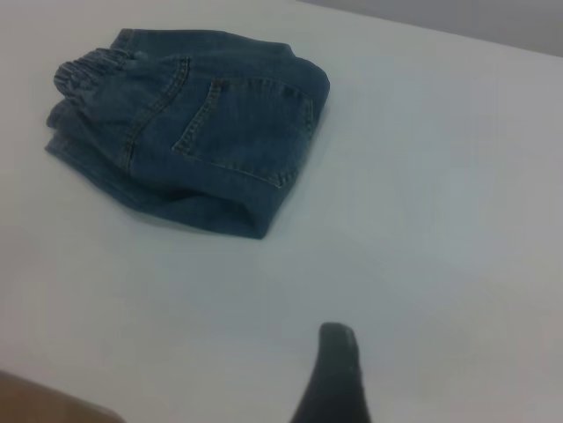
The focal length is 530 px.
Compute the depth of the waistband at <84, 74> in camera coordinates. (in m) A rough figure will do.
0.51
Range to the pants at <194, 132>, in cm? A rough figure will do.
51
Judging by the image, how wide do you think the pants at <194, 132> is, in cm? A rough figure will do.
25
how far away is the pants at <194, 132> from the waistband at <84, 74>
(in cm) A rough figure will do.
12
